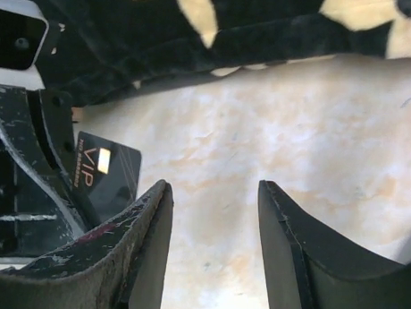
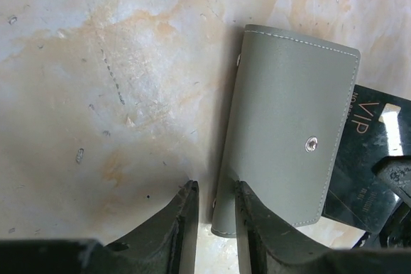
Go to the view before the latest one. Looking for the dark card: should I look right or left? Left.
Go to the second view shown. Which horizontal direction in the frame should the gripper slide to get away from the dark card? Left.
